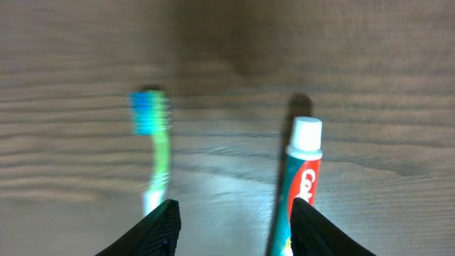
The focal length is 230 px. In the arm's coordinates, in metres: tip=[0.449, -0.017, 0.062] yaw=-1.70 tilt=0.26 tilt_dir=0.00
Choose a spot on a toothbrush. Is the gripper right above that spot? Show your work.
Toothbrush: pixel (149, 100)
Spot straight below the gripper: (232, 155)
Gap right in the image ~ -0.055 m
Gap up in the image ~ 0.039 m
Image right, in the arm's axes = (cos(yaw), sin(yaw)) = (cos(-1.70), sin(-1.70)) = (-0.129, -0.992)
Image up, in the arm's axes = (-sin(yaw), cos(yaw)) = (0.992, -0.129)
Move = gap right * image right + gap up * image up = -0.055 * (-0.129, -0.992) + 0.039 * (0.992, -0.129) = (0.046, 0.050) m
Goal = tip + move = (0.449, -0.017) + (0.046, 0.050) = (0.495, 0.033) m
Length of the move = sqrt(0.046**2 + 0.050**2) = 0.068 m
Lined up (within 0.02 m)? 0.068 >= 0.02, so no
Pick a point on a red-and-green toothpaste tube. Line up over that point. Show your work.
Red-and-green toothpaste tube: pixel (303, 152)
Spot straight below the gripper: (232, 155)
Gap right in the image ~ 0.045 m
Gap up in the image ~ 0.010 m
Image right, in the arm's axes = (cos(yaw), sin(yaw)) = (cos(-1.70), sin(-1.70)) = (-0.129, -0.992)
Image up, in the arm's axes = (-sin(yaw), cos(yaw)) = (0.992, -0.129)
Move = gap right * image right + gap up * image up = 0.045 * (-0.129, -0.992) + 0.010 * (0.992, -0.129) = (0.004, -0.046) m
Goal = tip + move = (0.449, -0.017) + (0.004, -0.046) = (0.453, -0.063) m
Length of the move = sqrt(0.004**2 + (-0.046)**2) = 0.046 m
Lined up to begin with (within 0.02 m)? 0.046 >= 0.02, so no
